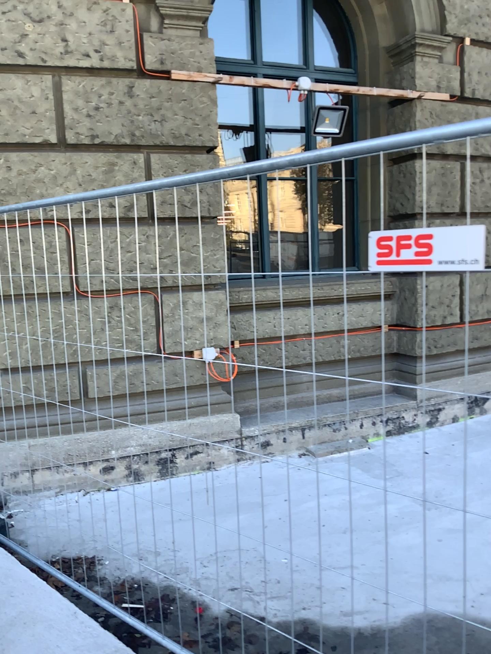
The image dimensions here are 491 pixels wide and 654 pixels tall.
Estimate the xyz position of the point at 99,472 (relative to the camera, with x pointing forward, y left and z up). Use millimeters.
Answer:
(3926, 1051, -1111)

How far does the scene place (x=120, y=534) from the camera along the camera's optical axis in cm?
330

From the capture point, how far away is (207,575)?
2.92m

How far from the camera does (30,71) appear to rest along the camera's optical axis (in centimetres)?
363

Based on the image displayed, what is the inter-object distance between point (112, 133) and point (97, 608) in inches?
117

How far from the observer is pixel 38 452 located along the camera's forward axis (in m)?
3.81

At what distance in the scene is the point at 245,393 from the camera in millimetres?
4594

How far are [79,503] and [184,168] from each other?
95.8 inches

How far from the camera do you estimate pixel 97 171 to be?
12.5 feet

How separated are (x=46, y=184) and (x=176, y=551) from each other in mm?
2546

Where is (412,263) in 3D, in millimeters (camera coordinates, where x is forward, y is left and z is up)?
(1306, -404, 137)

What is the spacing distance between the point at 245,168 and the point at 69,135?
102 inches

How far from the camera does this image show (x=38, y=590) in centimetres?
243

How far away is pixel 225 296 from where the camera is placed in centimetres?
258

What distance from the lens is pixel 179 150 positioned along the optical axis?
3.94 metres

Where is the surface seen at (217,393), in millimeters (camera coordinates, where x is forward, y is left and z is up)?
(4258, 213, -581)

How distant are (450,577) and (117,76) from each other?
3720 millimetres
